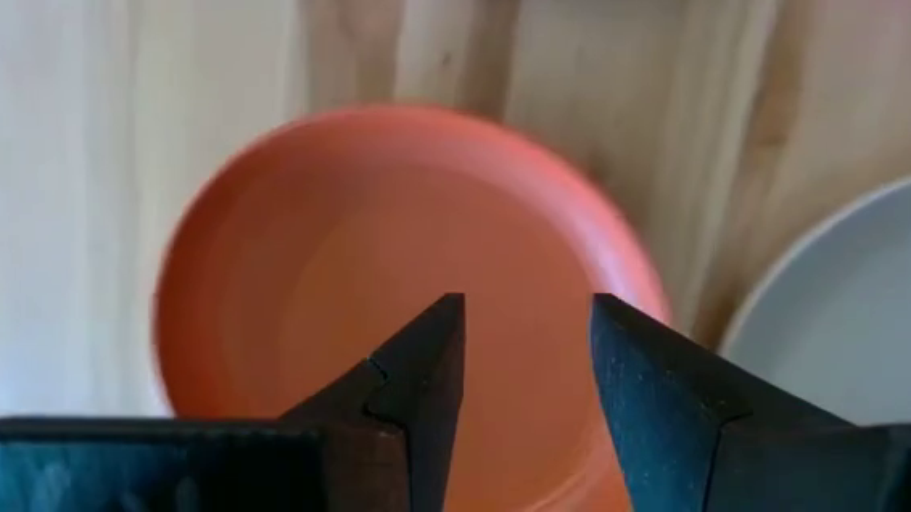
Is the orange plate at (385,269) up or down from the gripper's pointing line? It's down.
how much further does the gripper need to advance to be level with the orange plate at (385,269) Roughly 10.1 cm.
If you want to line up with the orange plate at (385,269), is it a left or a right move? For the orange plate at (385,269), it's left.
